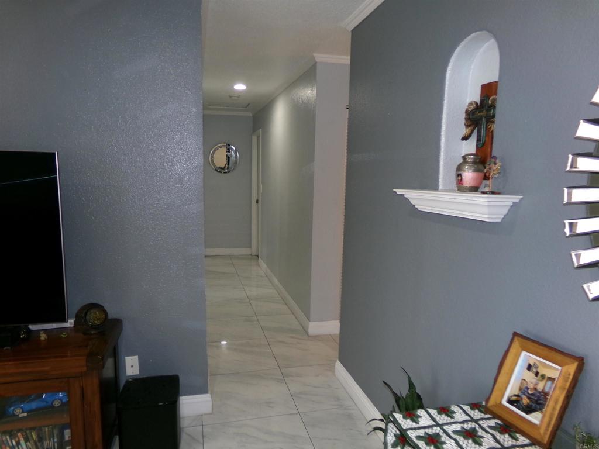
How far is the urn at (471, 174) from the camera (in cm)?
162.5
